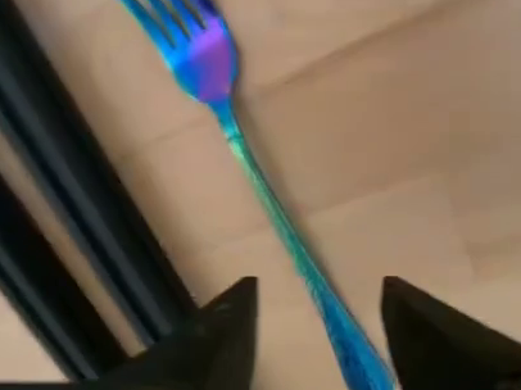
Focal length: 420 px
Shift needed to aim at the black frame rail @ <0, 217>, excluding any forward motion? left: 127 mm, then up: 1 mm
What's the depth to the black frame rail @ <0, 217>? about 167 mm
